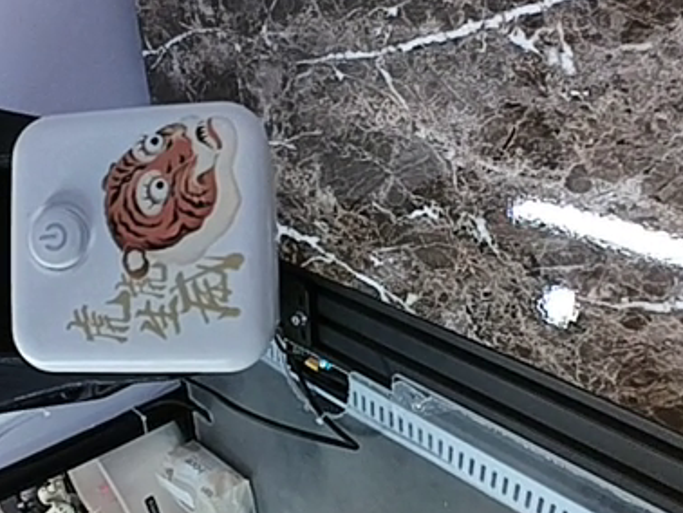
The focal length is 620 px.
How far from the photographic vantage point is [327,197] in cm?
49.3

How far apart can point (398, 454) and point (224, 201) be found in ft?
1.479

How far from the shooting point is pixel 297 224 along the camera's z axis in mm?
535

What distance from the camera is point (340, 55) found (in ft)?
1.412

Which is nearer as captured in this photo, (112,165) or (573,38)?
(112,165)

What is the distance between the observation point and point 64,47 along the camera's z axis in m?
0.613

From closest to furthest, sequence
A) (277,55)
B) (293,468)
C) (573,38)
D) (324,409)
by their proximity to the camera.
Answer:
(573,38)
(277,55)
(324,409)
(293,468)

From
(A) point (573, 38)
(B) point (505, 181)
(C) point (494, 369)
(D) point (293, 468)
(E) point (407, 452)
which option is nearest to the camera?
(A) point (573, 38)

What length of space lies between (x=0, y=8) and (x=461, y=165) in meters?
0.505

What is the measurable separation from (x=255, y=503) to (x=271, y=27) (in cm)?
62.2

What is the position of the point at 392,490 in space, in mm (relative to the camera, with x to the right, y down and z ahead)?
(52, 215, 546)

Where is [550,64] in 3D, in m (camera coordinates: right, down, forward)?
(0.116, -0.104, 0.317)

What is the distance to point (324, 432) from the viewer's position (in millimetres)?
605

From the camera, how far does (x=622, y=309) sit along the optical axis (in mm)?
331

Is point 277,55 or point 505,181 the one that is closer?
point 505,181

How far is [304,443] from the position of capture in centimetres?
64.3

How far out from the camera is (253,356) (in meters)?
0.121

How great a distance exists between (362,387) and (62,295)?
17.23 inches

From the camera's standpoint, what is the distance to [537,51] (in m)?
0.320

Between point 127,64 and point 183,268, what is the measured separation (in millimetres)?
636

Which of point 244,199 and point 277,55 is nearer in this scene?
point 244,199

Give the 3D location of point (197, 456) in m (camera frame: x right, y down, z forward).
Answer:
(-0.200, 0.285, 0.834)

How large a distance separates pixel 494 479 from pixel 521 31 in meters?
0.317
